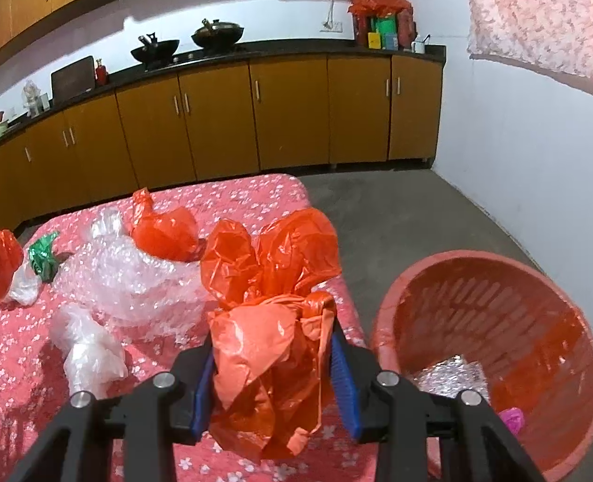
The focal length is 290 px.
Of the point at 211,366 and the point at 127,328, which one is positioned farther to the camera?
the point at 127,328

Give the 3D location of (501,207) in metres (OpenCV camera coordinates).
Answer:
(1.056, -0.185, 1.199)

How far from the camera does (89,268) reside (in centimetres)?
19.3

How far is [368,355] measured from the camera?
0.293 feet

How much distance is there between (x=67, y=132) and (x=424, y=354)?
1.97 metres

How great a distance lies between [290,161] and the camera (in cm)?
165.7

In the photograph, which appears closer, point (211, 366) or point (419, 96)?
point (211, 366)

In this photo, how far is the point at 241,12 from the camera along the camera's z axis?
1.50 m

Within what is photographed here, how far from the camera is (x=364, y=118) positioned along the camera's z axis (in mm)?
1551

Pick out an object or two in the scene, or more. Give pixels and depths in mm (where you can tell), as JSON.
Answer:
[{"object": "white wall", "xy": [535, 160]}, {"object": "orange basket", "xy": [488, 291], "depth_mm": 312}, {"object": "pink bag", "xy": [512, 418]}]

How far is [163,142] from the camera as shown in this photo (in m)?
1.44

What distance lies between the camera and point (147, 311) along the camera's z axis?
0.628 ft

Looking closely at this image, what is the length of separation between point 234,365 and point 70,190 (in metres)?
2.04

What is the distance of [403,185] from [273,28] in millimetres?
1384

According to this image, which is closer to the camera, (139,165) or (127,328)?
(127,328)

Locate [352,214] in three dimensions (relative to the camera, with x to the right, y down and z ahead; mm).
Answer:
(267, -128, 1357)

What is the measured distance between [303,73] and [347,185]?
675 millimetres

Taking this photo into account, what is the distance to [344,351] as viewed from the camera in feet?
0.30
